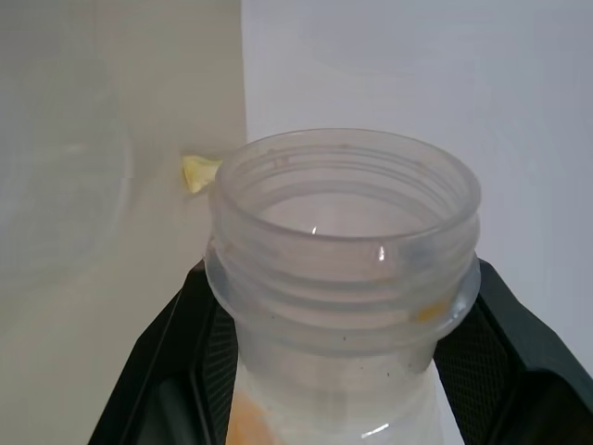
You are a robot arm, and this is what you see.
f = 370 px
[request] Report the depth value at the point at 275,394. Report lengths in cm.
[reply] About 8.2 cm.
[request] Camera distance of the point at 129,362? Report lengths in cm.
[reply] It's roughly 6.1 cm from the lens.
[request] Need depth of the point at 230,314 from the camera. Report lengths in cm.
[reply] I'd estimate 7.0 cm.
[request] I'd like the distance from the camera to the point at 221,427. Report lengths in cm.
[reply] Its depth is about 7.0 cm.
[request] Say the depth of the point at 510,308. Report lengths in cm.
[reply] The camera is 6.7 cm from the point at 510,308.
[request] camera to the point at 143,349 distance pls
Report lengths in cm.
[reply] Looks like 6.2 cm.
